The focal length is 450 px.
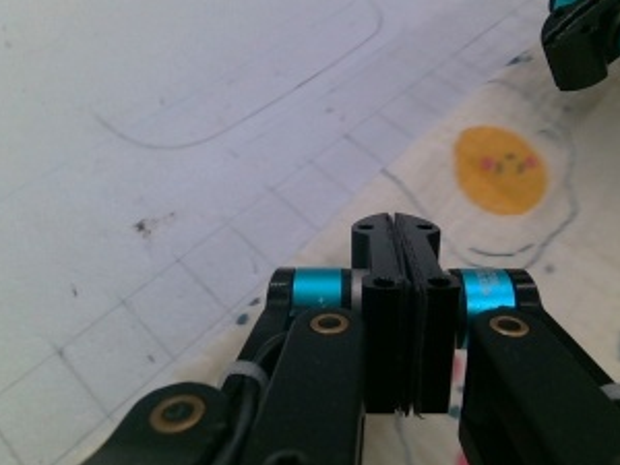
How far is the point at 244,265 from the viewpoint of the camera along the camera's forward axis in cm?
14.3

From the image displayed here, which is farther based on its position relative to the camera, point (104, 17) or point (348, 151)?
point (104, 17)

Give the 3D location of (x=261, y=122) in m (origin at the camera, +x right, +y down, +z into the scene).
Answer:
(-0.018, -0.043, 0.177)

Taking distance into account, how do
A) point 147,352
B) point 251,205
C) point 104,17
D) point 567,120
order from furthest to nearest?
point 104,17
point 567,120
point 251,205
point 147,352

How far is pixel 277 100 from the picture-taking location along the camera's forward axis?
18.4 centimetres

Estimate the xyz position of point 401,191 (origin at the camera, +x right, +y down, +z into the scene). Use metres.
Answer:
(0.034, -0.015, 0.162)

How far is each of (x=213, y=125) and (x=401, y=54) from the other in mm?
94

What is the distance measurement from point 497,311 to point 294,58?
159 mm

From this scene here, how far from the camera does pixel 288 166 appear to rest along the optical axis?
0.544 ft

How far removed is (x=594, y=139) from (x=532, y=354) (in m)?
0.161

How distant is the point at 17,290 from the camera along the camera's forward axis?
0.136 metres

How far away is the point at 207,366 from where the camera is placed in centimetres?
12.6

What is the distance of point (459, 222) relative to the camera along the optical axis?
0.156 metres

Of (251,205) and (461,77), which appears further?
(461,77)

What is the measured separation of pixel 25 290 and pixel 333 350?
0.111 metres

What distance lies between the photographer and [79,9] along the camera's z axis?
20.8cm

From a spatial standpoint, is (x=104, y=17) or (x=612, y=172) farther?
(x=104, y=17)

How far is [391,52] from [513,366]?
7.02 inches

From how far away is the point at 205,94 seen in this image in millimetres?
183

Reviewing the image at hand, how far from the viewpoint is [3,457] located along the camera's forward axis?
113 millimetres

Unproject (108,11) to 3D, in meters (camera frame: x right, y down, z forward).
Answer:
(-0.090, -0.100, 0.209)

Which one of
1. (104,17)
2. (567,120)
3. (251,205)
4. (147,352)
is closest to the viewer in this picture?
(147,352)

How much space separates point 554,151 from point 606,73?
36mm
